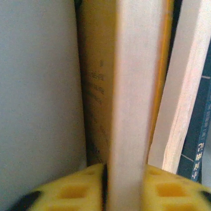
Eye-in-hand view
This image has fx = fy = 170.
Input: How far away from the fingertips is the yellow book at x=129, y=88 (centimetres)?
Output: 4.9 cm.
